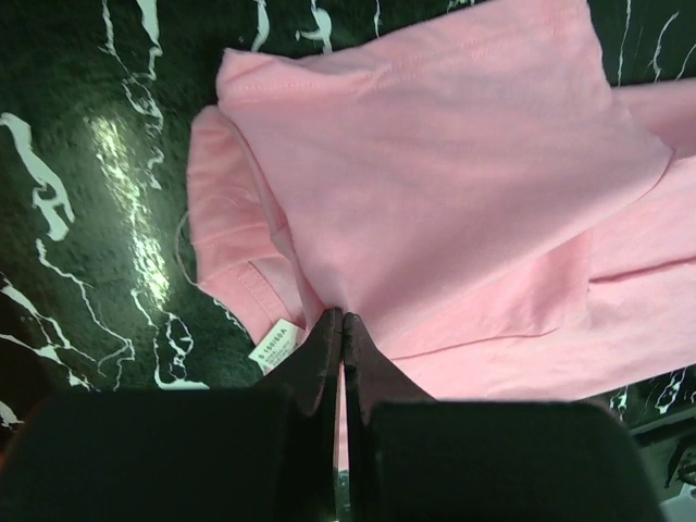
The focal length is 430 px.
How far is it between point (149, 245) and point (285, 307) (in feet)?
0.241

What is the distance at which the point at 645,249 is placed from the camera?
29.6 centimetres

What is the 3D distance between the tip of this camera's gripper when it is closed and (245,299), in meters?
0.085

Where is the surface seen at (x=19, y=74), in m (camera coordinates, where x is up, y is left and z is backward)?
(0.071, 0.123, -0.156)

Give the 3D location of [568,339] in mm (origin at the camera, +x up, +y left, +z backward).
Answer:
(-53, -155, -298)

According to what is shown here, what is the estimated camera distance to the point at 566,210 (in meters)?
0.211

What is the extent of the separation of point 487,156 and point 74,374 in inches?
9.42

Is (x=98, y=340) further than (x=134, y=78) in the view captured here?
Yes

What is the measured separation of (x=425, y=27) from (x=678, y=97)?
163 mm

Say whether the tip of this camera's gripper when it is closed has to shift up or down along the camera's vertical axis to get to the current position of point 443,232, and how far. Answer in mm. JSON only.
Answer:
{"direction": "up", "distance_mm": 35}

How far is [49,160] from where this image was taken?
6.72 inches

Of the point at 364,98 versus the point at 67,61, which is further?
the point at 364,98

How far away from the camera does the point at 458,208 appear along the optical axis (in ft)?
0.691

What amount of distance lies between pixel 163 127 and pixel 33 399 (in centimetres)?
15.5

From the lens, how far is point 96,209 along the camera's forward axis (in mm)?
184

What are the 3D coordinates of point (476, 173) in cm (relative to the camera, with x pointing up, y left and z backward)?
(4.7, -6.5, -21.6)

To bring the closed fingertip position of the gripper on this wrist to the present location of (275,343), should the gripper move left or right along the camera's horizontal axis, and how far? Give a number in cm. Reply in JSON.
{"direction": "left", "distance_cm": 3.9}

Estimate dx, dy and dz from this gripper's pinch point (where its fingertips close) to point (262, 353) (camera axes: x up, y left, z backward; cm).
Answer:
(-3.0, 4.7, -8.8)

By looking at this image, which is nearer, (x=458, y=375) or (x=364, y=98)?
(x=364, y=98)

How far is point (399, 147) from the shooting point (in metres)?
0.206

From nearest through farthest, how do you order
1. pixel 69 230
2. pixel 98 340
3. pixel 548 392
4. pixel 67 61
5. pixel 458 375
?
pixel 67 61
pixel 69 230
pixel 98 340
pixel 458 375
pixel 548 392

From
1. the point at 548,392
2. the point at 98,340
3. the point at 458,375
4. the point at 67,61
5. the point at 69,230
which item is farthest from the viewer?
the point at 548,392

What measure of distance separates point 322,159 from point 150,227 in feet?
0.279

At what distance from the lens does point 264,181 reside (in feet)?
0.610

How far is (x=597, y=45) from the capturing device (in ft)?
0.708

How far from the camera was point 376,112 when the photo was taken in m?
0.199

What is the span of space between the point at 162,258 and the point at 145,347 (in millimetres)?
52
